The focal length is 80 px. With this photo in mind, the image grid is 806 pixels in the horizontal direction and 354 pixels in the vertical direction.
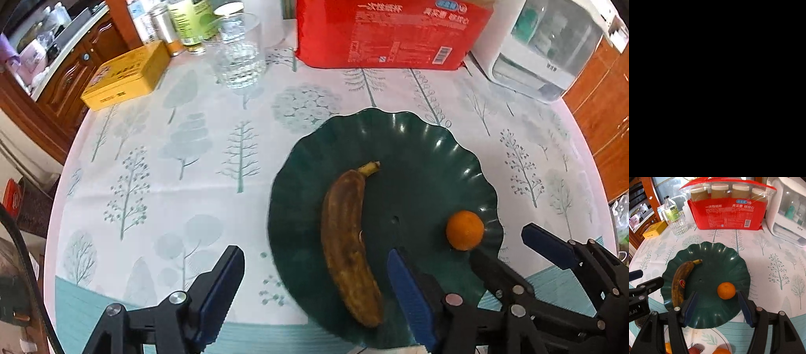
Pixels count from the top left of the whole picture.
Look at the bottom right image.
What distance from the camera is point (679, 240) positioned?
0.326m

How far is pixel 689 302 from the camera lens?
3.30 inches

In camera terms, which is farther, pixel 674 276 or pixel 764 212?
pixel 764 212

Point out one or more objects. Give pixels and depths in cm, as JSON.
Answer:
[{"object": "green plate", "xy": [712, 253], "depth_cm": 25.1}, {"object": "banana", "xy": [679, 283], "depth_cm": 18.5}, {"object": "tangerine", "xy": [726, 290], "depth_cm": 16.7}]

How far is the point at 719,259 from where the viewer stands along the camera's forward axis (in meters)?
0.241

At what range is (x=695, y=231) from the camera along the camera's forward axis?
0.343 metres

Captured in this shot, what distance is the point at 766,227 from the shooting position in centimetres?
32.9

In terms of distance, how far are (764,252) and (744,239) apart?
89 millimetres

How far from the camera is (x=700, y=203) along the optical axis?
0.705ft

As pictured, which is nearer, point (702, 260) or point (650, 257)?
point (702, 260)

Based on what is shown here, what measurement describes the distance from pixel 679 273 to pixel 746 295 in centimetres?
17.1

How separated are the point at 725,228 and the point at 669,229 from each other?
32.3 cm

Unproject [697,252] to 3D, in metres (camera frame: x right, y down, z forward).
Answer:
(-0.063, -0.043, 0.257)

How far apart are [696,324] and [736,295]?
0.114 m

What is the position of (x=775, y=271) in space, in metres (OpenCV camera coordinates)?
(0.181, 0.015, 0.215)

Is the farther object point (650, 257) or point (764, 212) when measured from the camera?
point (650, 257)

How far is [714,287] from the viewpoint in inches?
7.97

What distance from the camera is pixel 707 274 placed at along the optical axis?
22.2 centimetres
